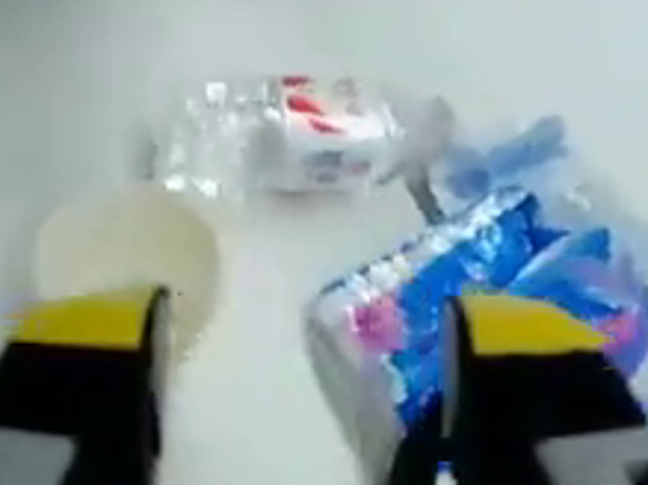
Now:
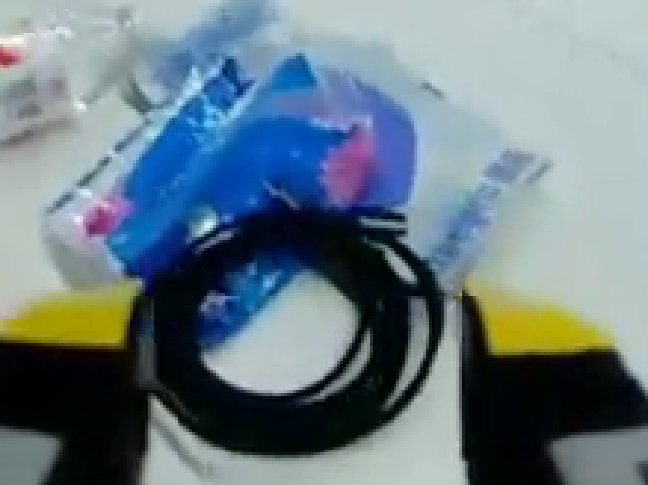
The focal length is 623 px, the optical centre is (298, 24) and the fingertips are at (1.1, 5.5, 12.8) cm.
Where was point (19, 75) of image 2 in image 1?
[332, 146]
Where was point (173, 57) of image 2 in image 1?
[471, 170]
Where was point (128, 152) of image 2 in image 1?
[412, 257]
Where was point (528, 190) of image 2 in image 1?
out of view
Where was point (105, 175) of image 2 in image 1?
[384, 273]
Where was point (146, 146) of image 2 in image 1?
[431, 258]
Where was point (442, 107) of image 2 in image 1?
out of view
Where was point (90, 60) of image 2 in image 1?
[399, 148]
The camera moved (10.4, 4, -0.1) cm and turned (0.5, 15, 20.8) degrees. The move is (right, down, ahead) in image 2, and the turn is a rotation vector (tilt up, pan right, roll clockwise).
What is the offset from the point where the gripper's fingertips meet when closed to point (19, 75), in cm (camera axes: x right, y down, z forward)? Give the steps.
Same point in image 1: (332, 146)
Lens distortion: too large to triangulate
Depth by eye ≈ 29.7 cm
Right of the camera ≈ -14.4 cm
Down from the camera ≈ 2.6 cm
Offset = (right, down, depth) - fingertips = (-14.4, 2.6, 29.7) - (1.1, 5.5, 12.8) = (-15.5, -2.9, 16.9) cm
If I closed now, would that point be between the fingertips? no
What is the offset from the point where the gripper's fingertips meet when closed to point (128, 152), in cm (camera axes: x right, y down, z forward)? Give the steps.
Same point in image 1: (412, 257)
Lens distortion: too large to triangulate
Depth by eye ≈ 29.8 cm
Right of the camera ≈ -8.5 cm
Down from the camera ≈ 6.4 cm
Offset = (right, down, depth) - fingertips = (-8.5, 6.4, 29.8) - (1.1, 5.5, 12.8) = (-9.6, 0.9, 17.0) cm
If I closed now, would that point be between the fingertips? no
